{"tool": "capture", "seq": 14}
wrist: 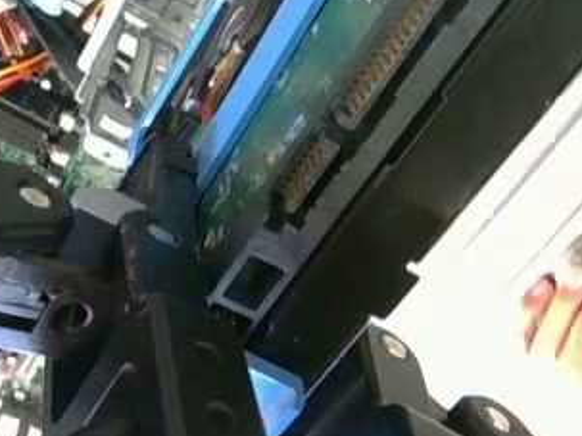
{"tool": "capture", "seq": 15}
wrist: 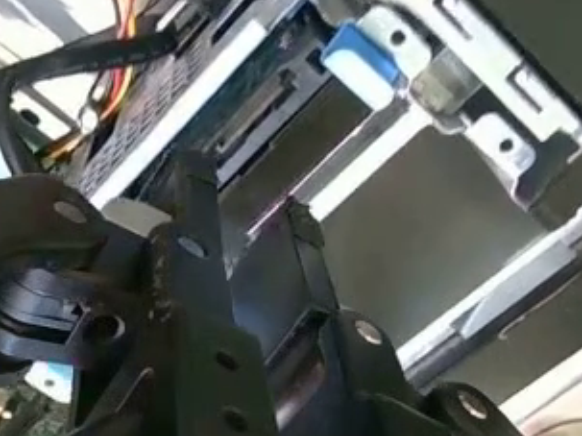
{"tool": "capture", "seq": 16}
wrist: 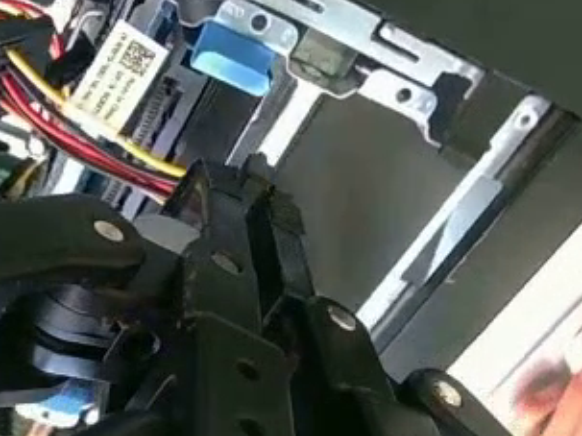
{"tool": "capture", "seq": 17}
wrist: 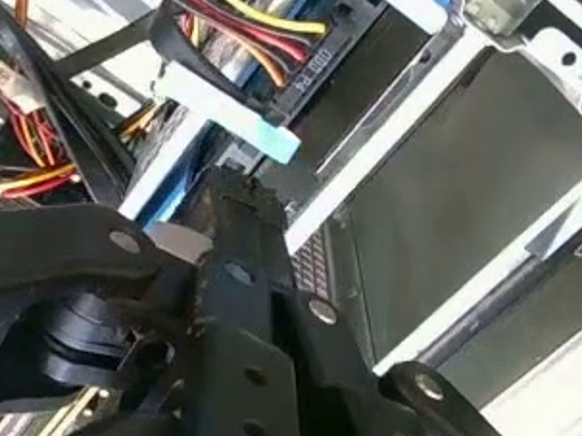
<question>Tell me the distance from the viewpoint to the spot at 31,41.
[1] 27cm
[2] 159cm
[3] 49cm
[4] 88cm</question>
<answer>1</answer>
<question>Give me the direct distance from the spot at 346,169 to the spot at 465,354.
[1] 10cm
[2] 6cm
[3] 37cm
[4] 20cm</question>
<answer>2</answer>
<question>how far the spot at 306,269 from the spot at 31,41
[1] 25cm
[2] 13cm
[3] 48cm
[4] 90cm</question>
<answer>2</answer>
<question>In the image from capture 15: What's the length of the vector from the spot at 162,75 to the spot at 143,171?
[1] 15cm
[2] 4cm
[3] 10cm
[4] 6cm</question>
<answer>2</answer>
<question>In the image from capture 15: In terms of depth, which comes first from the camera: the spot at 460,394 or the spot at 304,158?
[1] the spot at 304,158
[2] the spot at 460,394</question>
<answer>2</answer>
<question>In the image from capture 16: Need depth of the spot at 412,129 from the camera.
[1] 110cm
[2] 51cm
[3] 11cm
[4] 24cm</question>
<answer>4</answer>
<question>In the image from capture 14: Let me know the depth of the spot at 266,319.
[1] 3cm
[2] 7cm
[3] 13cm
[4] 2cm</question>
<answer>3</answer>
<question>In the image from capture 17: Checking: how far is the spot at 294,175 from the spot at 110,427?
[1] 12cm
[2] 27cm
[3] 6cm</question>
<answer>1</answer>
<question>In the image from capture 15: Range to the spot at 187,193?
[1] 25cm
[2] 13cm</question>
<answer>2</answer>
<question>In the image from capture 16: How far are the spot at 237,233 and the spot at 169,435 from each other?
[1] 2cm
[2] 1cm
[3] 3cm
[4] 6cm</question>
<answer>4</answer>
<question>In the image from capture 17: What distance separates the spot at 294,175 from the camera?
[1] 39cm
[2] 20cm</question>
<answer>2</answer>
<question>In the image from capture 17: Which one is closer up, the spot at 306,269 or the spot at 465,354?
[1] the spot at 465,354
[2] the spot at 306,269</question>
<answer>1</answer>
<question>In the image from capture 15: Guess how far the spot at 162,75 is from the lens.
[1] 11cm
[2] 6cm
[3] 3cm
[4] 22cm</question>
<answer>4</answer>
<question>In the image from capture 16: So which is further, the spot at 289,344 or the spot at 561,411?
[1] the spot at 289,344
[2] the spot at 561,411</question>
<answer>2</answer>
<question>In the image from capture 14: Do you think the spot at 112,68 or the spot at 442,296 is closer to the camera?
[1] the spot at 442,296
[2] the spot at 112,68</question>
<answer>2</answer>
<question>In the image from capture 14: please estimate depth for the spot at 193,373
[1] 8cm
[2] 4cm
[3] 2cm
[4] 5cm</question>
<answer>1</answer>
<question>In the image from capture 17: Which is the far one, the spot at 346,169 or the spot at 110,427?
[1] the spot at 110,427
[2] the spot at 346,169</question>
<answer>2</answer>
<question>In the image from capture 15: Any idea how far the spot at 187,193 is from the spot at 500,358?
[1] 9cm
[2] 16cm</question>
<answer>1</answer>
